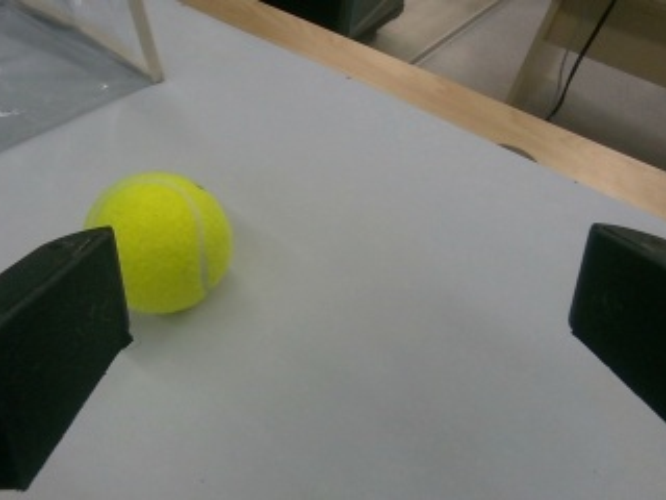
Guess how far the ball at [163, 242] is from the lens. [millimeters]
Somewhere near 186 mm.
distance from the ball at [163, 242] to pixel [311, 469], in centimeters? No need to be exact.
I get 11 cm.
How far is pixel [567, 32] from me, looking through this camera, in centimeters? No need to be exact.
Maybe 125 cm.
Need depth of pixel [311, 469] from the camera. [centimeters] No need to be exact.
Looks like 19 cm.
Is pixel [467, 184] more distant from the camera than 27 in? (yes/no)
no
